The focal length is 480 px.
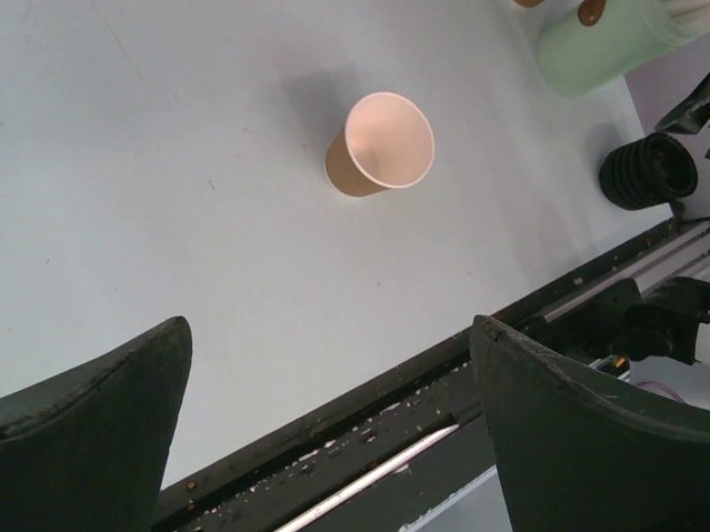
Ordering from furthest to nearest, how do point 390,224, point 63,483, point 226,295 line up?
point 390,224
point 226,295
point 63,483

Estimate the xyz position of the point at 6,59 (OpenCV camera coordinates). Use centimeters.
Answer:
(-29.2, -17.3, 38.4)

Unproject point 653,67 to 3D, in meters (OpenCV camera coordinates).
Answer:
(0.458, -0.305, 0.748)

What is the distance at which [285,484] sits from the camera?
0.443 meters

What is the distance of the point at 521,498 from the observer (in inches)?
4.38

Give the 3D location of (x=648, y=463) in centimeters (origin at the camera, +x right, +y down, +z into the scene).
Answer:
(4.0, 2.7, 6.6)

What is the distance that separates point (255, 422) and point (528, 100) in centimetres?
51.7

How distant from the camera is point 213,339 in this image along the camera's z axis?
43.1 cm

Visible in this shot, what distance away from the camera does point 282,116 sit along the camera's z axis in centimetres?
48.3

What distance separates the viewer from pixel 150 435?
11.4 cm

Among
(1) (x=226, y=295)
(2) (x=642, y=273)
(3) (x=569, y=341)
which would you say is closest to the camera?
(1) (x=226, y=295)

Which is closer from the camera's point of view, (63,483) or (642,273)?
(63,483)

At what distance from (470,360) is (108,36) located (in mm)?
489

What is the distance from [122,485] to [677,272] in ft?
2.653

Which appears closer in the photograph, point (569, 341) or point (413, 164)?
point (413, 164)

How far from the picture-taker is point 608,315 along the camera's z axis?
23.33 inches

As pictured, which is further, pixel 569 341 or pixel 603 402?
pixel 569 341

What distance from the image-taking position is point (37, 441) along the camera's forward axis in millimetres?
70

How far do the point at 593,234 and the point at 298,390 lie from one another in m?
0.453

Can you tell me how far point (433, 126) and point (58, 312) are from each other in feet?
1.414

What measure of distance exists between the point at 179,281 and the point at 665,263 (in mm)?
669

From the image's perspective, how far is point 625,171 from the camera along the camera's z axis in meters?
0.632

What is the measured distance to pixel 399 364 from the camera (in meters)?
0.509
